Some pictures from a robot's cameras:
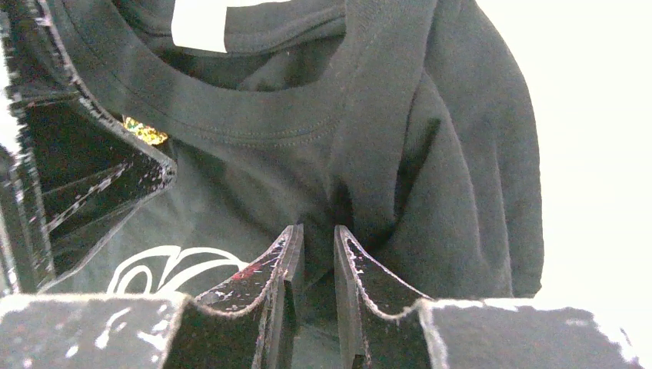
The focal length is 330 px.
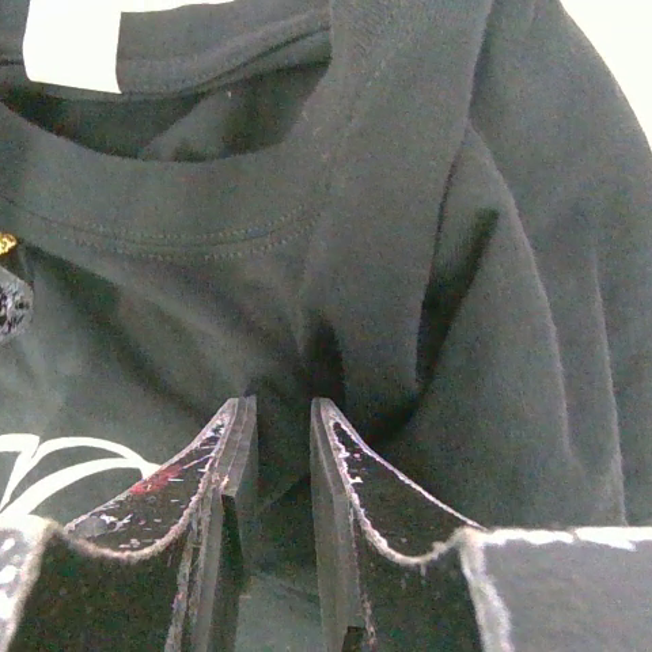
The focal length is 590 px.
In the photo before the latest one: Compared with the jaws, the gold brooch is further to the left in the image.
